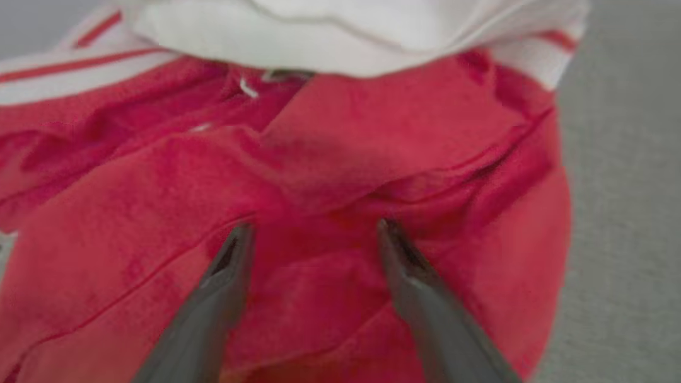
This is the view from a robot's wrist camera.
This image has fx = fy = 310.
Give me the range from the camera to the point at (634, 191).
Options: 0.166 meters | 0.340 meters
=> 0.166 meters
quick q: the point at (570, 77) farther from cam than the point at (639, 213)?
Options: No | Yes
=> Yes
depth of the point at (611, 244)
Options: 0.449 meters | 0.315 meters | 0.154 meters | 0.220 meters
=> 0.154 meters
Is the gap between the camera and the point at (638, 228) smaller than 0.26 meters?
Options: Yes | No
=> Yes
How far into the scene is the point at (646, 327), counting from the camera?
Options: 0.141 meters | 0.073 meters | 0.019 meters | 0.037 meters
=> 0.141 meters
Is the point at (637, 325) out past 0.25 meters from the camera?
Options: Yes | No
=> No
